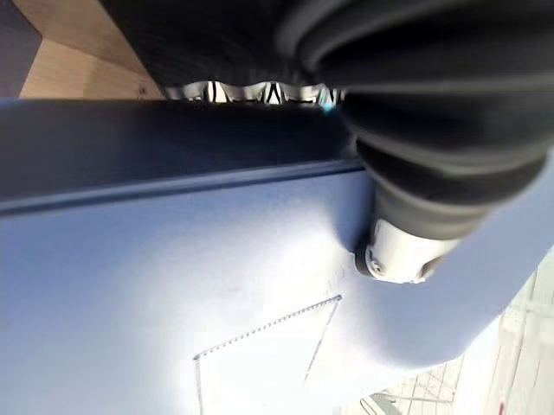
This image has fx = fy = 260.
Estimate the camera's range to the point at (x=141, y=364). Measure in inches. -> Roughly 3.5 in
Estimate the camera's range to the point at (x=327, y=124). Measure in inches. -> Roughly 3.5 in
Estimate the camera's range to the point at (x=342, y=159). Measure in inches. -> Roughly 3.0 in
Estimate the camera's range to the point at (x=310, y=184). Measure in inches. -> Roughly 2.8 in
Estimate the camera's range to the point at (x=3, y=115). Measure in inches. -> Roughly 2.6 in
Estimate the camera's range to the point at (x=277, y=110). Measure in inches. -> Roughly 3.7 in
